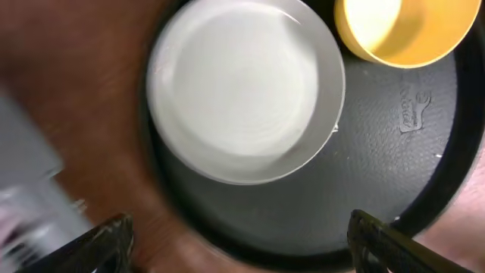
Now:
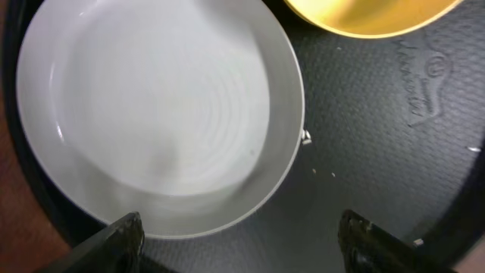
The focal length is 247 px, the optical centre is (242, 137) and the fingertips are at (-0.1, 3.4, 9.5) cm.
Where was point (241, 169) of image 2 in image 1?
[287, 142]
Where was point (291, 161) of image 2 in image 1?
[325, 142]
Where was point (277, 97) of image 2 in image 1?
[323, 96]
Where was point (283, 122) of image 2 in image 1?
[324, 114]
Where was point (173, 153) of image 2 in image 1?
[242, 121]
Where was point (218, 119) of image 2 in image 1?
[279, 104]
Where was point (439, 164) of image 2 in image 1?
[416, 163]
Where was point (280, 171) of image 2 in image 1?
[317, 146]
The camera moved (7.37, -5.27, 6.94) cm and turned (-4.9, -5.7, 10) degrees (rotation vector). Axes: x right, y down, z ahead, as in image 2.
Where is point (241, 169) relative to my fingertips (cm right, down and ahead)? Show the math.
Match in image 1: (287, 142)
Lens distortion: small
Corrected for the turn = (287, 142) rotated by (4.9, 5.7, -10) degrees = (311, 111)
Parallax in x = 311 - 241 = 70 px
Pixels from centre = 311 - 242 = 69 px
Depth = (focal length * move right - pixels from centre * move ahead) / parallax = (247 * 7.37 - 69 * 6.94) / 70 = (1820.39 - 478.86) / 70 = 1341.53 / 70 = 19.2 cm
Right of the camera = (x - centre x) * depth / focal length = (241 - 242) * 19.2 / 247 = -0.1 cm
Down from the camera = (y - centre y) * depth / focal length = (169 - 137) * 19.2 / 247 = 2.5 cm
Offset = (right, down, depth) - fingertips = (-0.1, 2.5, 19.2) - (-0.1, 3.4, 9.5) = (0.0, -0.9, 9.7) cm
Would the fingertips close on that exact spot? no
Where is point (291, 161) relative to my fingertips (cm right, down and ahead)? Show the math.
Match in image 1: (325, 142)
Lens distortion: small
Corrected for the turn = (325, 142) rotated by (4.9, 5.7, -10) degrees = (351, 103)
Parallax in x = 351 - 291 = 60 px
Pixels from centre = 351 - 242 = 109 px
Depth = (focal length * move right - pixels from centre * move ahead) / parallax = (247 * 7.37 - 109 * 6.94) / 60 = (1820.39 - 756.46) / 60 = 1063.93 / 60 = 17.7 cm
Right of the camera = (x - centre x) * depth / focal length = (291 - 242) * 17.7 / 247 = 3.5 cm
Down from the camera = (y - centre y) * depth / focal length = (161 - 137) * 17.7 / 247 = 1.7 cm
Offset = (right, down, depth) - fingertips = (3.5, 1.7, 17.7) - (-0.1, 3.4, 9.5) = (3.6, -1.7, 8.2) cm
Would the fingertips close on that exact spot? no
